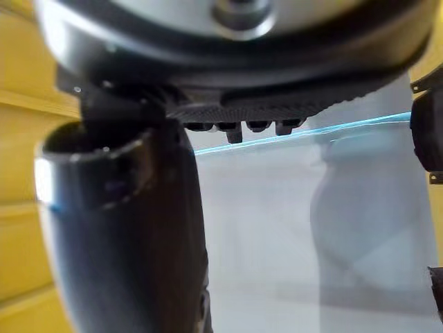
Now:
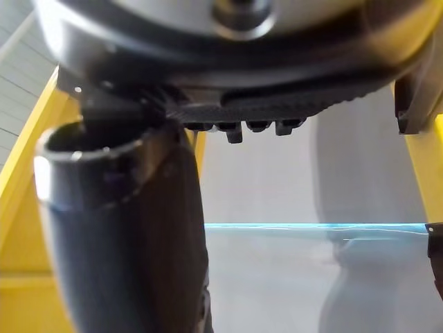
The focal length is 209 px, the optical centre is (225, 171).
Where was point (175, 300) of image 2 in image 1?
on the gripper
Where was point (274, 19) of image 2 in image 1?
moved
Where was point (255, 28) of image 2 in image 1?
moved
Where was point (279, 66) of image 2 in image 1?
on the gripper
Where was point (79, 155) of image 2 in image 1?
on the gripper
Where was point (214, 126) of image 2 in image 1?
on the gripper
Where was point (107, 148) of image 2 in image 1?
on the gripper
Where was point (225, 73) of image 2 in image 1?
on the gripper
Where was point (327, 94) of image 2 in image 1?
on the gripper
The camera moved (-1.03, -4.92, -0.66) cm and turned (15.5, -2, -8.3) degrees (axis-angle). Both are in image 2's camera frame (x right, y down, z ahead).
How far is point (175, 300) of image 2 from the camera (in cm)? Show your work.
In image 1: it moves with the camera, so can't triangulate
Estimated depth: about 6.0 cm
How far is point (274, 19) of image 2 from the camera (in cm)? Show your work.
In image 1: it moved, so can't triangulate
Estimated depth: about 5.4 cm
